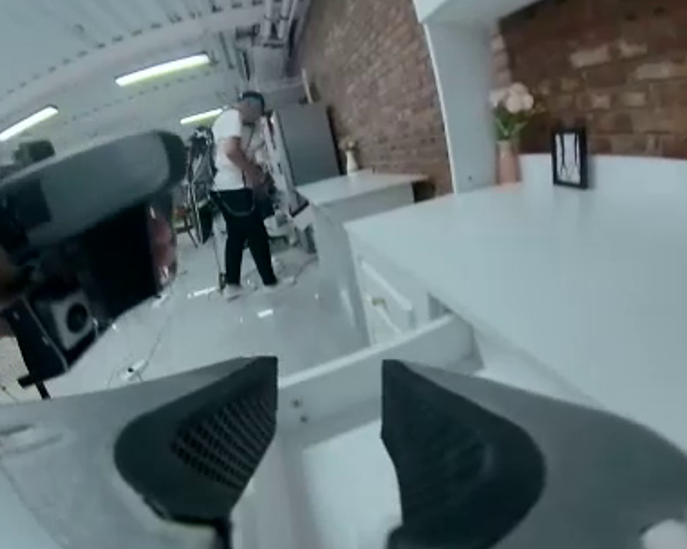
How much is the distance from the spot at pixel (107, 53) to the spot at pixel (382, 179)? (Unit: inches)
136.9 in
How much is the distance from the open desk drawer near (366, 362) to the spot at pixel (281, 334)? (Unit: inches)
58.6 in
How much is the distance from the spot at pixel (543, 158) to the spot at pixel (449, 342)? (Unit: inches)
26.5 in
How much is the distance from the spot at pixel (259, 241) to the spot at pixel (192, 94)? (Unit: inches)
146.4 in
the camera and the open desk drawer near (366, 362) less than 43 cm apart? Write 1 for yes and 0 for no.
1
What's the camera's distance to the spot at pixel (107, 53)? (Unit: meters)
1.851 m
